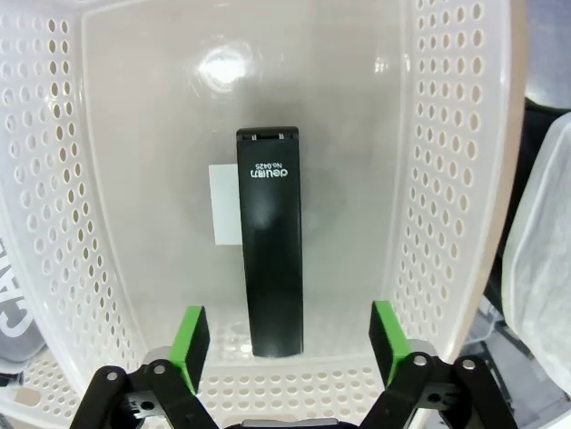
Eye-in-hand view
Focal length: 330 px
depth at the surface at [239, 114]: 16.8 centimetres
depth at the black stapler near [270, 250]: 15.1 centimetres
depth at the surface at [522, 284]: 29.6 centimetres
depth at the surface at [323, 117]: 17.1 centimetres
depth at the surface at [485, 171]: 11.5 centimetres
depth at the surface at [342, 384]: 22.1 centimetres
